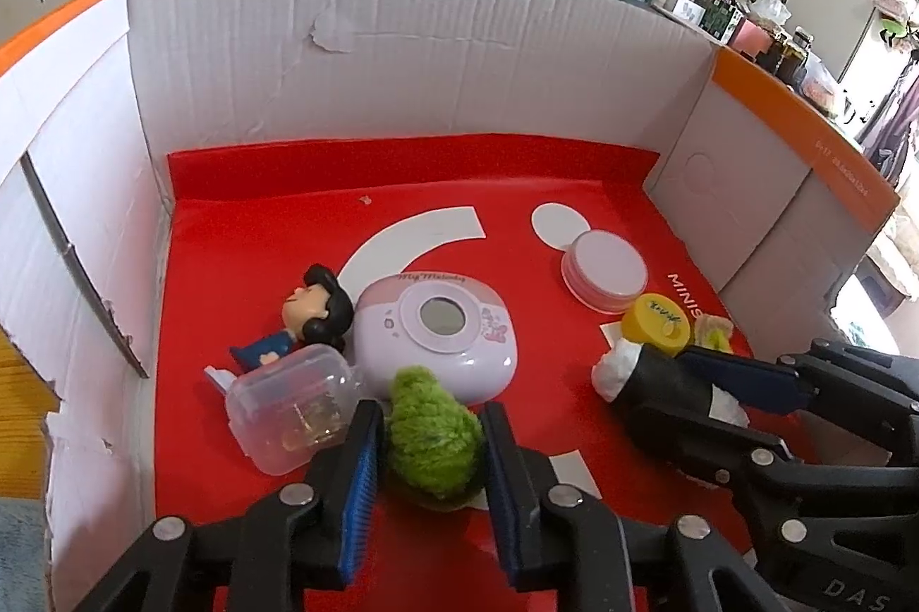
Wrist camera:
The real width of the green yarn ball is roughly 2.3 cm.
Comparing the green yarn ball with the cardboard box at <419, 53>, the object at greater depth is the cardboard box.
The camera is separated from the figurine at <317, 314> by 12.8 cm.
